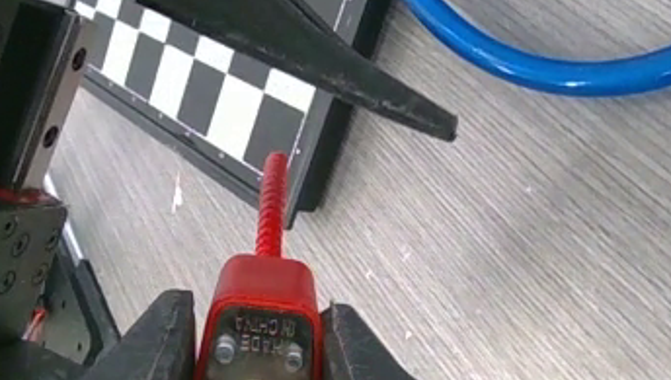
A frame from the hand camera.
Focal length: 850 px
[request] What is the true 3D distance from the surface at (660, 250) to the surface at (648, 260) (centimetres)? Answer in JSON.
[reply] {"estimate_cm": 0.5}
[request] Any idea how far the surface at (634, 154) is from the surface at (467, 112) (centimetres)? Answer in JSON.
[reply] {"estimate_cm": 7.5}
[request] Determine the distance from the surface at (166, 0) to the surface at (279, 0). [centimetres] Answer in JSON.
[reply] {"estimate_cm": 2.2}
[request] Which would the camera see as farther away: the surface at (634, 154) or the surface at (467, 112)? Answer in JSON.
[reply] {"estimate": "surface at (467, 112)"}
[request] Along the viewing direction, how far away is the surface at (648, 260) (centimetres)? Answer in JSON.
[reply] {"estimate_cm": 27.6}
